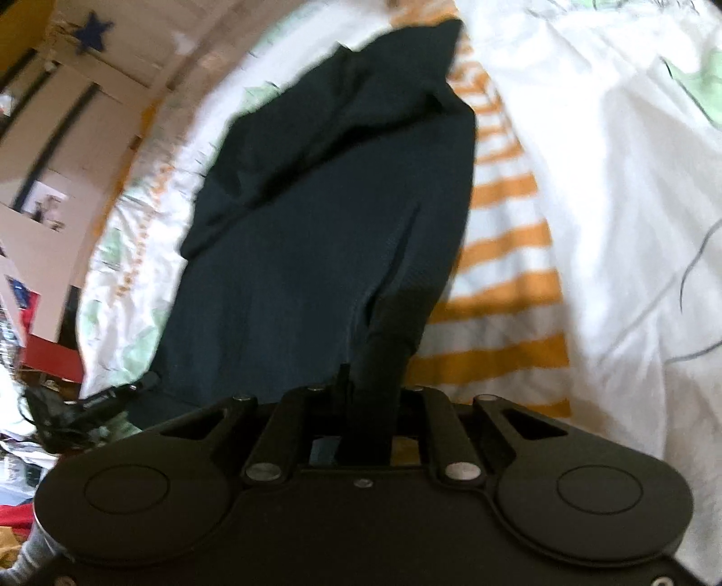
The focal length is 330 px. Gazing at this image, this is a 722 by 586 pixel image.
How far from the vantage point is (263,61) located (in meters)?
0.62

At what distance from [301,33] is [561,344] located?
745mm

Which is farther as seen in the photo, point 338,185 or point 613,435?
point 338,185

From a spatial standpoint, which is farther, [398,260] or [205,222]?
[205,222]

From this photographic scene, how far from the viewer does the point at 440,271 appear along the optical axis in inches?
7.04

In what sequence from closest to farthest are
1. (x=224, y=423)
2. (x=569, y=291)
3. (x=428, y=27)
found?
(x=224, y=423) → (x=569, y=291) → (x=428, y=27)

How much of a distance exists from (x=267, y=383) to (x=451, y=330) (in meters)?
0.15

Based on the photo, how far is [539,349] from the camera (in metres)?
0.14

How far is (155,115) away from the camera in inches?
42.76

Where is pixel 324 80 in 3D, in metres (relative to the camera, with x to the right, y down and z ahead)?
(-0.040, -0.229, 0.301)

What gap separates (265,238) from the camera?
1.022 ft

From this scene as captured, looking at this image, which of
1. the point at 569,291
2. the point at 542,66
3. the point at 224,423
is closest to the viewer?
the point at 224,423

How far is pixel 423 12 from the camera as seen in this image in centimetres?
30.9

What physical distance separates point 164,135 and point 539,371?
48.65 inches

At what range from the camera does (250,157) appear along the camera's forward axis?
0.33 meters

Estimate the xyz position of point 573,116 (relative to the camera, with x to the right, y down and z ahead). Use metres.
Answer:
(0.125, -0.107, 0.149)

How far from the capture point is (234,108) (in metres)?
0.63

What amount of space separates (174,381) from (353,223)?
27.7cm

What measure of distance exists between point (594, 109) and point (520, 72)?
0.241ft

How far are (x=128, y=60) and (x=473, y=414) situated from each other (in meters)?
1.76

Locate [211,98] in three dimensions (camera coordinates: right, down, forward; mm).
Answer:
(-461, -608, 821)

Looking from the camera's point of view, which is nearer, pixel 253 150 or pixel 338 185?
pixel 338 185

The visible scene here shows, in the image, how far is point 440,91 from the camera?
0.698 ft
